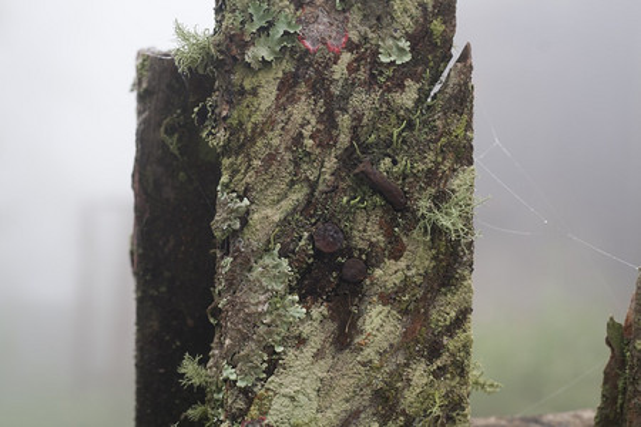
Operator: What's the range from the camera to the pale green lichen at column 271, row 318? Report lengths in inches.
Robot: 14.9 inches.
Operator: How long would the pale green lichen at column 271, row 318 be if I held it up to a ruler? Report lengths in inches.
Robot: 2.4 inches.
